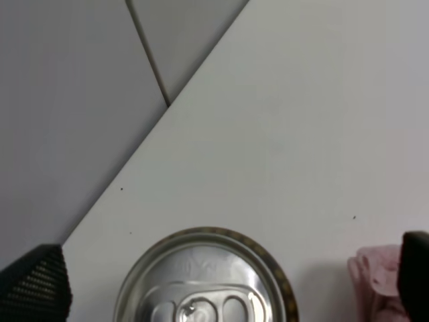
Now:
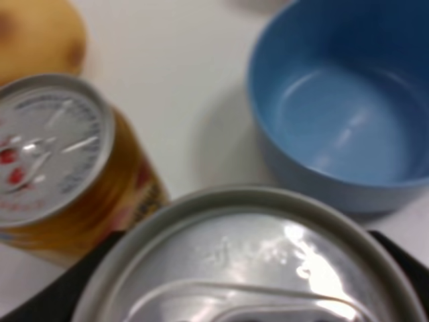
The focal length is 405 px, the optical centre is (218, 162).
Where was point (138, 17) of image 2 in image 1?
out of view
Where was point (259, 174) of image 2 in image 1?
out of view
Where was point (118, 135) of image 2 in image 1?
out of view
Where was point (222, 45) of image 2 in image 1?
out of view
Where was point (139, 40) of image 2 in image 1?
out of view
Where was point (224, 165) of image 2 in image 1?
out of view
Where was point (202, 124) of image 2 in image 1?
out of view
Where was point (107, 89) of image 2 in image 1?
out of view
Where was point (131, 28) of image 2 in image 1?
out of view
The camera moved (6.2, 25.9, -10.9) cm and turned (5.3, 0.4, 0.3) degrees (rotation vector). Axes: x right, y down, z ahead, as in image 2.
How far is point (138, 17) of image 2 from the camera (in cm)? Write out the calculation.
Match in image 1: out of view, so can't triangulate
Depth by eye ≈ 32.0 cm
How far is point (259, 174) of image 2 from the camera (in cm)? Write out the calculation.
Match in image 1: out of view, so can't triangulate
Depth by eye ≈ 25.5 cm
